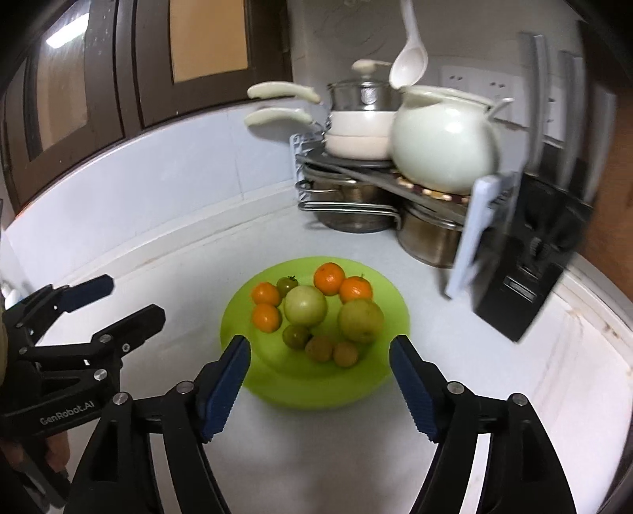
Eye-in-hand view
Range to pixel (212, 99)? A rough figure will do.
It's 39 cm away.
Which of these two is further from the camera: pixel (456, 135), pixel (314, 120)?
Pixel (314, 120) is farther.
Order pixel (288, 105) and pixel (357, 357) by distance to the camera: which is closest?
Going with pixel (357, 357).
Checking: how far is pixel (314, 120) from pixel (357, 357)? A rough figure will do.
Estimated: 41 cm.
